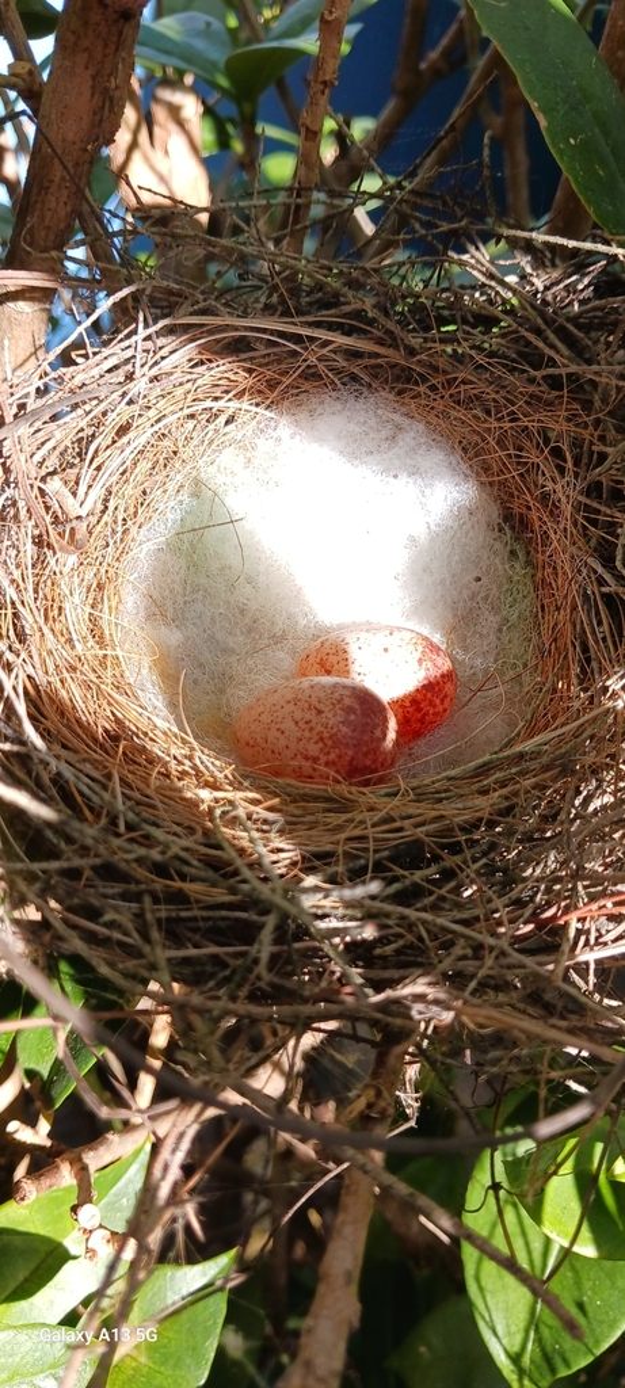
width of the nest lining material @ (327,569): 0.058 m
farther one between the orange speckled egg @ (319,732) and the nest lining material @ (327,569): the nest lining material
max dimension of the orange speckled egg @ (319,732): 0.020 m
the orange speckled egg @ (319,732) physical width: 0.013 m
